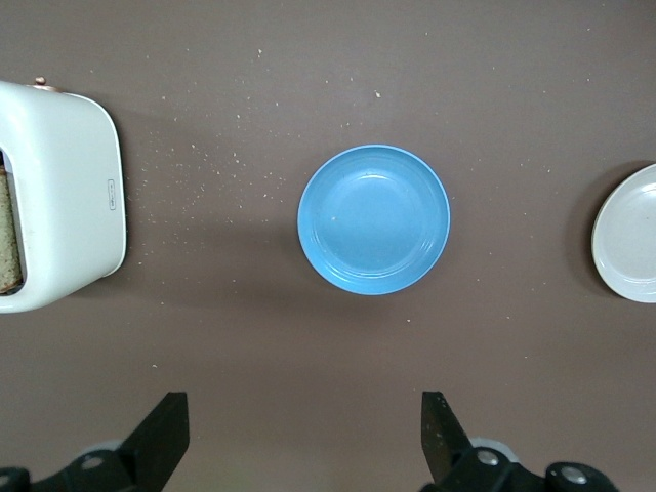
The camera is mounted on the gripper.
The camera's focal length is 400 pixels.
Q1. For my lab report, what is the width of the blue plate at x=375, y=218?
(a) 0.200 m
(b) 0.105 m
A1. a

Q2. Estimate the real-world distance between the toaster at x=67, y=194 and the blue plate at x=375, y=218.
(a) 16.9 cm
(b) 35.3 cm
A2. b

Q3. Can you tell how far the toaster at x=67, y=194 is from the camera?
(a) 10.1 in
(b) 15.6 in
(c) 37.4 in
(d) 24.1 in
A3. b

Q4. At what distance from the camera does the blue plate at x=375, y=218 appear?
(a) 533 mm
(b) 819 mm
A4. a

